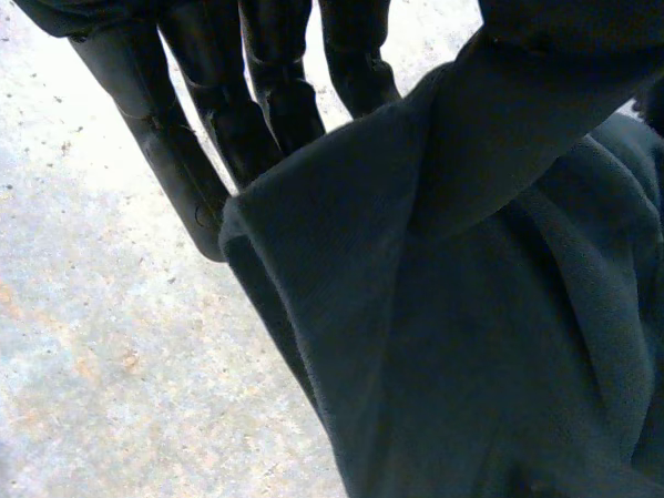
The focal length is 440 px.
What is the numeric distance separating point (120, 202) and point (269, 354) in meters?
0.357

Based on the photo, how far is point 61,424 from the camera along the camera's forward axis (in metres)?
0.633

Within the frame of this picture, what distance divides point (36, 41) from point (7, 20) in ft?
0.180

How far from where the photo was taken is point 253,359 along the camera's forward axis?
2.388 ft

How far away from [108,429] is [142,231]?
0.311 metres

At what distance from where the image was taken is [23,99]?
72.4 centimetres

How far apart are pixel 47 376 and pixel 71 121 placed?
16.34 inches

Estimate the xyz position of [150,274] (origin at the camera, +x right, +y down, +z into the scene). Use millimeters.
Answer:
(-298, 42, 715)

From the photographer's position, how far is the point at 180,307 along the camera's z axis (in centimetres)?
71.6

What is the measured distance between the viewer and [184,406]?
2.240 ft

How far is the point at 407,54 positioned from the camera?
968 mm

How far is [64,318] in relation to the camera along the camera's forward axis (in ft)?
2.186

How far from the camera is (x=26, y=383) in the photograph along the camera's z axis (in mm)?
633

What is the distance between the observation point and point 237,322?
0.736 meters

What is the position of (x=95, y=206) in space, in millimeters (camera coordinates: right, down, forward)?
(-388, -69, 716)

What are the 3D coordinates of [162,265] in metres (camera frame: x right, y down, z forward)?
(-0.281, 0.028, 0.723)

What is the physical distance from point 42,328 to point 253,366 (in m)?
0.323

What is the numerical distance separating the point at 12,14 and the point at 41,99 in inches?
6.43
